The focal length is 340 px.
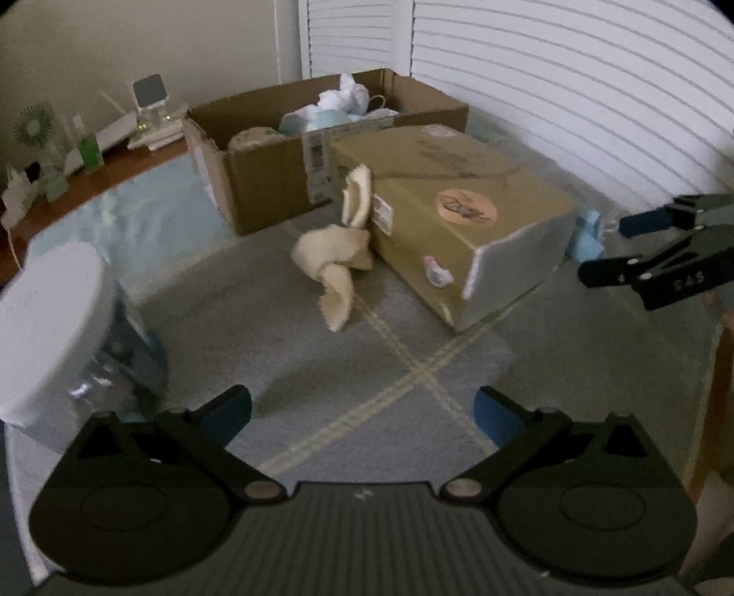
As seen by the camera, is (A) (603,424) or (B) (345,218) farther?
(B) (345,218)

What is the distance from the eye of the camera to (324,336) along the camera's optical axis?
0.178 m

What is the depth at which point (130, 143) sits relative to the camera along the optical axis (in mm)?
495

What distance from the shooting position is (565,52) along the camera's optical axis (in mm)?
245

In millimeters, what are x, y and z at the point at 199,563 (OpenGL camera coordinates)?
(-25, -39, -37)

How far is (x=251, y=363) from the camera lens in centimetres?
16.7

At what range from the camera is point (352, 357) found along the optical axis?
6.69 inches

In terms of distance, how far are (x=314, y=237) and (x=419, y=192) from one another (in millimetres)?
63

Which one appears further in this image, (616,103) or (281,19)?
(281,19)

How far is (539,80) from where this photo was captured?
0.296 m

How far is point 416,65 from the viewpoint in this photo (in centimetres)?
43.7

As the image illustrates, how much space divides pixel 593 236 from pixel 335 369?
0.186m

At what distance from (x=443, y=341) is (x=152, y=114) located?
71.5 cm

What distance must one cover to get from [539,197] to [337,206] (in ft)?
0.458

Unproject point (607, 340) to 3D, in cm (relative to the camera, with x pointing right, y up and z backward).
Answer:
(15.0, -2.0, -17.0)

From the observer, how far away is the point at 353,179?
0.181 metres

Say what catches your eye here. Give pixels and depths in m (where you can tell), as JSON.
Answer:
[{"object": "white-lidded jar", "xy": [51, 317]}, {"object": "beige cloth", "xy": [337, 257], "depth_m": 0.182}]

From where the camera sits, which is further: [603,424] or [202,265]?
[202,265]
